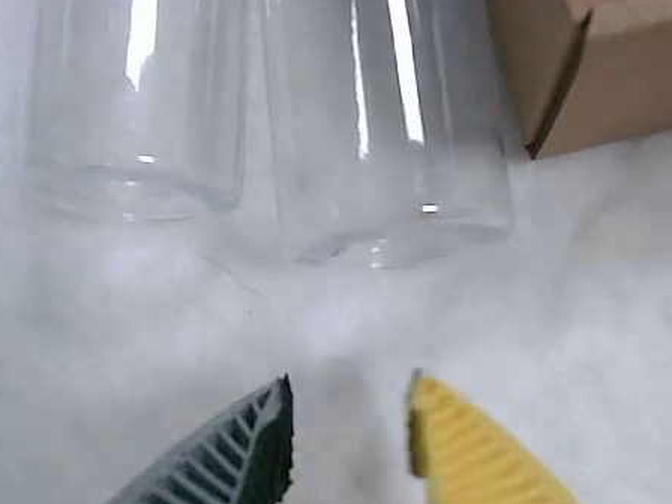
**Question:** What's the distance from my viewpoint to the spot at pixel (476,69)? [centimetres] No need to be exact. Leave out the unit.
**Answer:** 18

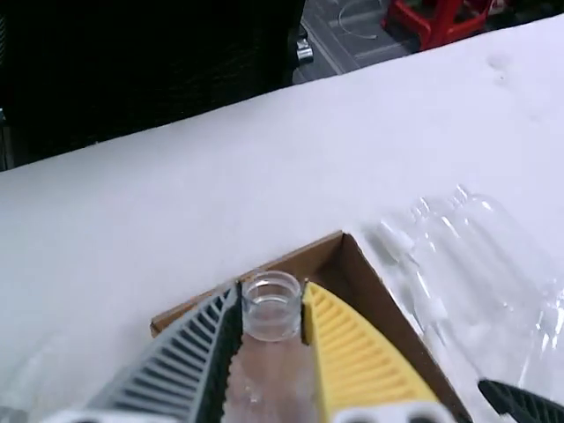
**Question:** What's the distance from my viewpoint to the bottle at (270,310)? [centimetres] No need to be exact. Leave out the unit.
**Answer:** 13

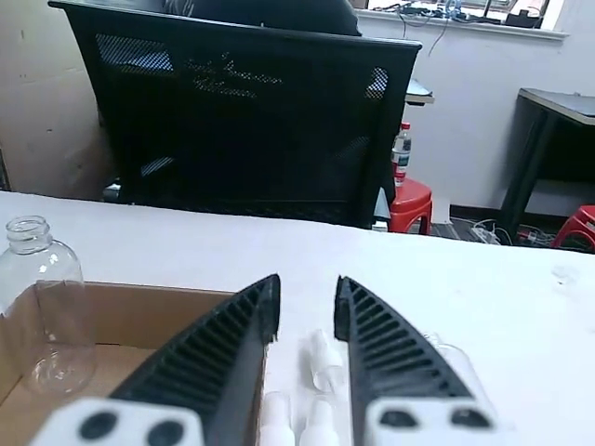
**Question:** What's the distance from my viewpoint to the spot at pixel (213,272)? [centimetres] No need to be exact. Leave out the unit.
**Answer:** 44

